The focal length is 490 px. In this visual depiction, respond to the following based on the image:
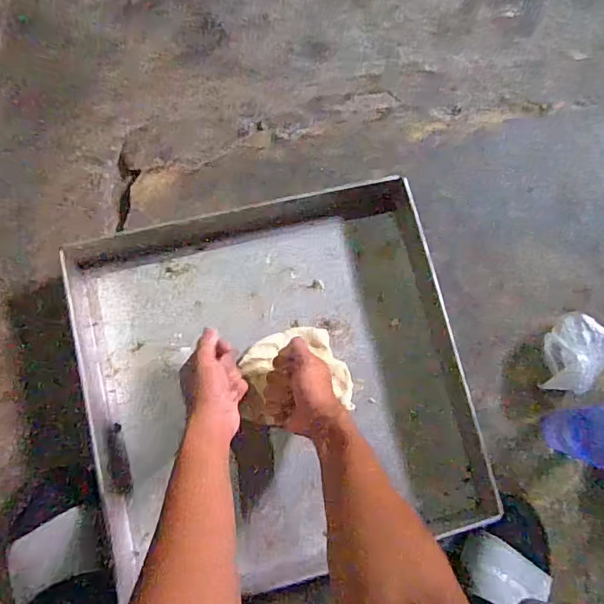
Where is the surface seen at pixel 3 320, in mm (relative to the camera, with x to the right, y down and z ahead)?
(-397, 24, 669)

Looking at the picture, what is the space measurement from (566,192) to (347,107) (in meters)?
0.35

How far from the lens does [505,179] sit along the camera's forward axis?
0.72 metres

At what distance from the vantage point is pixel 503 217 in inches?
27.83

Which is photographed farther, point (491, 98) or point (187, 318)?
point (491, 98)

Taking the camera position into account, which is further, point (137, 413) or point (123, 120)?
point (123, 120)

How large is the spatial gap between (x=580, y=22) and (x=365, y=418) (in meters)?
0.71

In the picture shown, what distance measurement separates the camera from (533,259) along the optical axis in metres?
0.69

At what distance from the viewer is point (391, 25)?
28.49 inches

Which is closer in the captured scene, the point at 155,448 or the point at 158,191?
the point at 155,448

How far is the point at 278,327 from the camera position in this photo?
675 millimetres

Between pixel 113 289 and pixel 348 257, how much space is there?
31.9 cm

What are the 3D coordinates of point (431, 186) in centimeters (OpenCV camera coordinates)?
(18.7, -16.7, 71.2)

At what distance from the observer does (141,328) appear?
662 millimetres

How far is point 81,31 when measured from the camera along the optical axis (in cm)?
72.8

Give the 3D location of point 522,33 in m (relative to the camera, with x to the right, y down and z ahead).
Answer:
(0.349, -0.426, 0.778)

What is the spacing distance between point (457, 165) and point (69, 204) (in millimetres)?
555

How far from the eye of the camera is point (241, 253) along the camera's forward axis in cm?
68.7

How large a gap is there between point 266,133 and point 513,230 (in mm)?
382

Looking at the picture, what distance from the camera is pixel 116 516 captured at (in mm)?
588

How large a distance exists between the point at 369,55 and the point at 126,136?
0.37 meters
